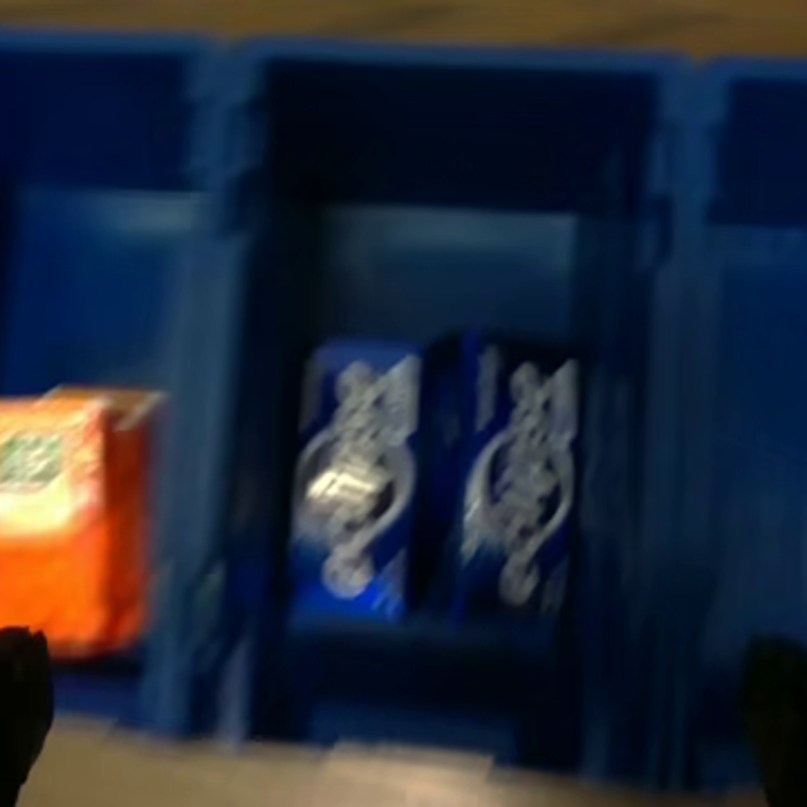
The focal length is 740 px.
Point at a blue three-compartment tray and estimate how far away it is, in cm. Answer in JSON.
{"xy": [88, 209], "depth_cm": 23.3}
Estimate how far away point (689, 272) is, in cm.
15.0
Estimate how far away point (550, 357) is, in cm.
20.4
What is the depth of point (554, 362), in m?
0.20
